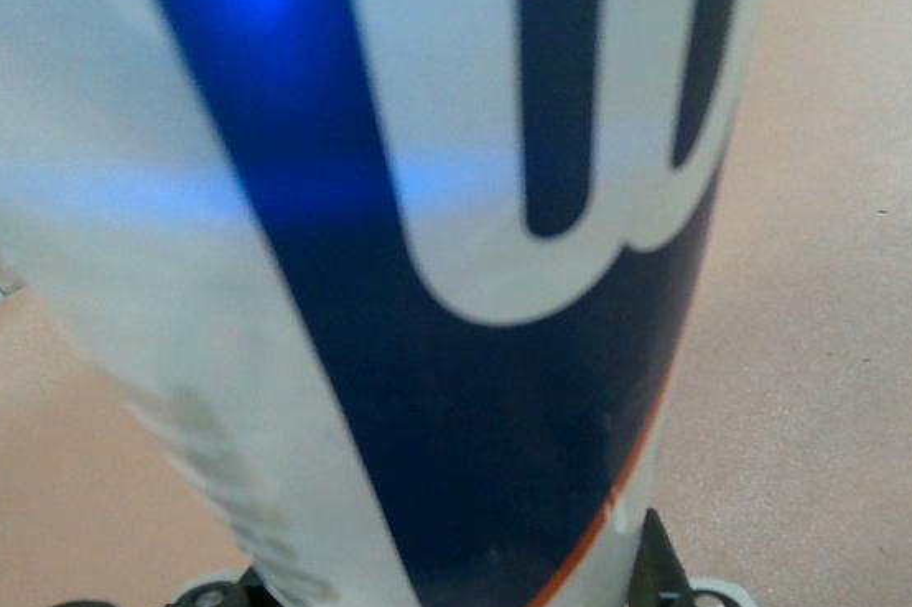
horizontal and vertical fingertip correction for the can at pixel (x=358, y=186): 1 mm left, 82 mm up.
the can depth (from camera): 47 mm.
